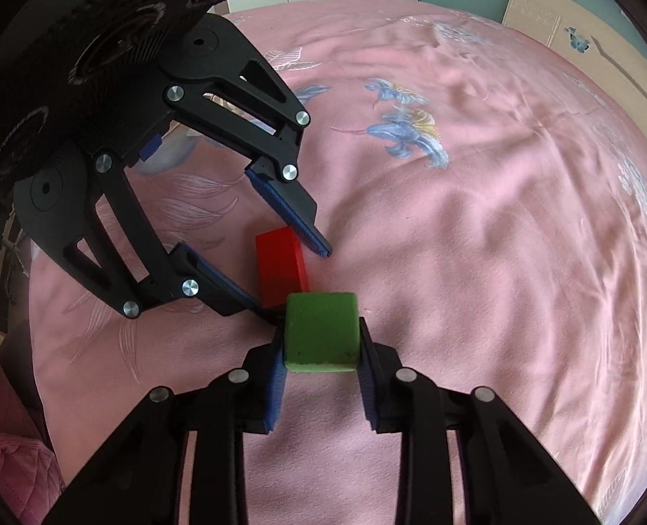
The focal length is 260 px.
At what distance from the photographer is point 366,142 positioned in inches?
6.77

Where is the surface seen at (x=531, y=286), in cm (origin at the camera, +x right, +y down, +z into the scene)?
(12.7, 1.5, 12.4)

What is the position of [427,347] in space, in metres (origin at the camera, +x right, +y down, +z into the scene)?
(0.050, 0.041, 0.115)

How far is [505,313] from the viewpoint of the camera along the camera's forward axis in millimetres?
119

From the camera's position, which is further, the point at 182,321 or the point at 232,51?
the point at 182,321

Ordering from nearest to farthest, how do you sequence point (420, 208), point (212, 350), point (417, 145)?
point (212, 350) → point (420, 208) → point (417, 145)

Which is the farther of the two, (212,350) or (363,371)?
(212,350)

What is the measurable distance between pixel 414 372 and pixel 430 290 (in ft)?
0.194

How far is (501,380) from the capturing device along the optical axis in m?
0.104

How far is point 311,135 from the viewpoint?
7.03 inches

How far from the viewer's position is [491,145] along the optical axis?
17.8 centimetres

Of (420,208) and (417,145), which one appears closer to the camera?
(420,208)

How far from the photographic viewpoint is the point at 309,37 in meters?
0.304

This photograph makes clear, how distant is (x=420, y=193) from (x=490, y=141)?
0.112m

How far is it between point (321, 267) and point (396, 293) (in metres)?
0.040

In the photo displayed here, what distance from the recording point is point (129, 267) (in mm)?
132

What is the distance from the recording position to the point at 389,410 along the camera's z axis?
0.068 metres

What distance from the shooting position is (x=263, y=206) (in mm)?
154

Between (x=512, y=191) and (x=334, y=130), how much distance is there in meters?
0.143

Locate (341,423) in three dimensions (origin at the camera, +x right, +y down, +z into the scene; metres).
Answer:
(0.008, 0.071, 0.101)

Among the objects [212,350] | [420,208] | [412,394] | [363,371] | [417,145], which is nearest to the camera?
[412,394]

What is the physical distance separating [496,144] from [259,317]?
0.766ft

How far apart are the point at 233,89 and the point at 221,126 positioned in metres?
0.019
